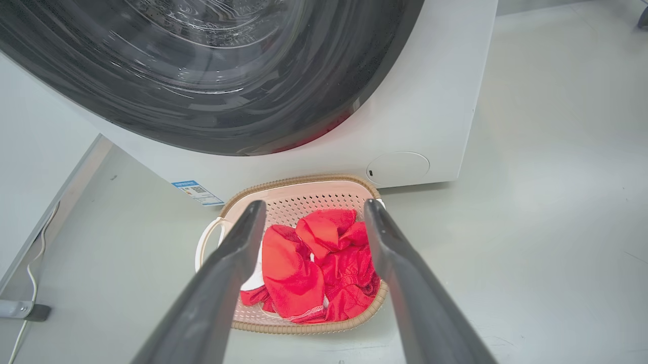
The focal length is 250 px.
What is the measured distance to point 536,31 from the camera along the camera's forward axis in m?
0.668

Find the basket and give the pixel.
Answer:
(298, 183)

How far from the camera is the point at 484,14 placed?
0.243 m

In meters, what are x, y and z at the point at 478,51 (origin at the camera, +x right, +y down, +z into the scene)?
(0.169, -0.164, 0.270)

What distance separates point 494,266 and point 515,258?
0.114ft

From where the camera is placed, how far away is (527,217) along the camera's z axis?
0.422 metres

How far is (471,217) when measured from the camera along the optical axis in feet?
1.502

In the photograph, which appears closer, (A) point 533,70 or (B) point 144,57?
(B) point 144,57

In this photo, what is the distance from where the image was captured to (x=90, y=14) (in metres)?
0.282

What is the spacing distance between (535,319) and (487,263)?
0.319 ft

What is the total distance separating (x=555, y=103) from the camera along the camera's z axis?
52.4cm

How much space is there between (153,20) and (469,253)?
57.7 centimetres

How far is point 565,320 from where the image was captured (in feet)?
1.073

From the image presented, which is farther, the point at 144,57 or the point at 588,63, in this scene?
the point at 588,63

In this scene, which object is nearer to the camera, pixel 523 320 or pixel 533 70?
pixel 523 320

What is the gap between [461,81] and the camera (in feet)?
0.983

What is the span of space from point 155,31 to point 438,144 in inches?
16.71

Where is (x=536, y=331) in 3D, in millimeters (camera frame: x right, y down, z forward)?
(293, 180, 335)
